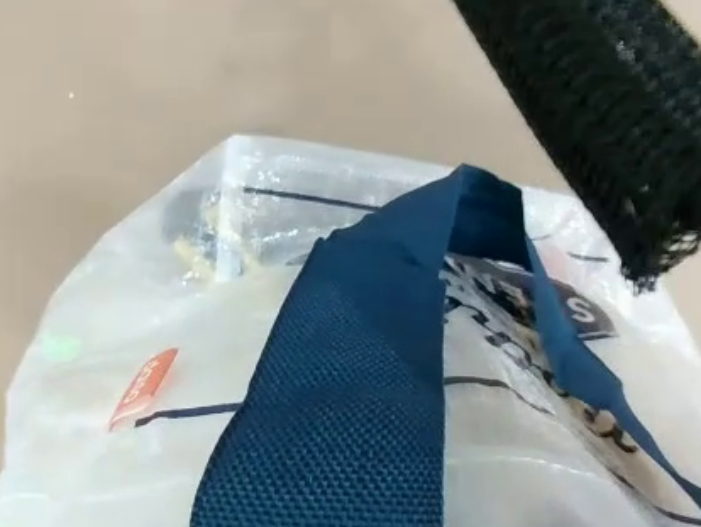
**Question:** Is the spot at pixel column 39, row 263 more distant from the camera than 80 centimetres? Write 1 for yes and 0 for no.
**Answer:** 0

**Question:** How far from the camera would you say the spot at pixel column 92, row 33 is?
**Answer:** 31.3 centimetres

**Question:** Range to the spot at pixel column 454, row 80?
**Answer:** 33.3 centimetres

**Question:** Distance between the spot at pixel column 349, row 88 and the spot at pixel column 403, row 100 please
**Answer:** 3.0 centimetres

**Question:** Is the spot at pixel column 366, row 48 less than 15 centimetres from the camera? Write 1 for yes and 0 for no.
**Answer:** 0

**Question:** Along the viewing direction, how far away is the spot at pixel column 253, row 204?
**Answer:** 31.9 centimetres

